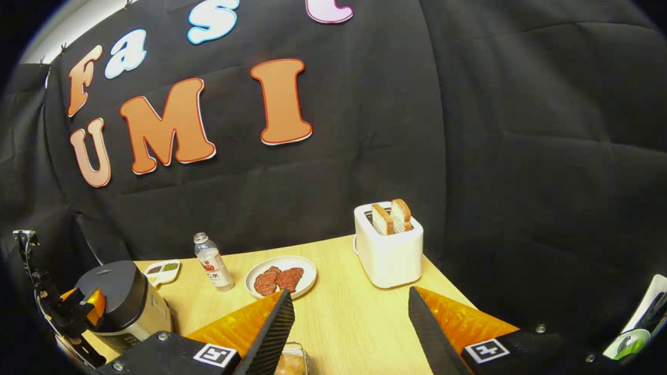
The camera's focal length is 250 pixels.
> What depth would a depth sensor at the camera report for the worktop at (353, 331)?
About 39.6 centimeters.
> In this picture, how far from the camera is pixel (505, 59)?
About 48.5 centimeters.
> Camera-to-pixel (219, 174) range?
About 74.4 centimeters.
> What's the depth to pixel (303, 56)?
About 66.8 centimeters.
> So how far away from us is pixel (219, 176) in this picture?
About 74.6 centimeters.
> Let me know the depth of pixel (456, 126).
About 74.8 centimeters.
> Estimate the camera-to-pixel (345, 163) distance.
About 79.7 centimeters.
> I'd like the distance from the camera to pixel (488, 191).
About 67.9 centimeters.
